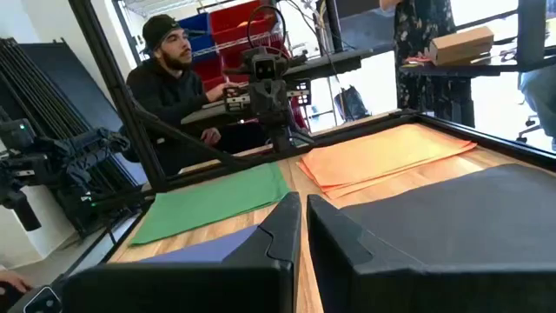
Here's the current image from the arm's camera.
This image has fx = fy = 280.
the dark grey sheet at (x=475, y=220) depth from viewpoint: 0.339 metres
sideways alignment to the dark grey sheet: 0.228 metres to the right
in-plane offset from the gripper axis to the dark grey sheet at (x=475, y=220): 0.228 metres to the right; 0.135 metres down
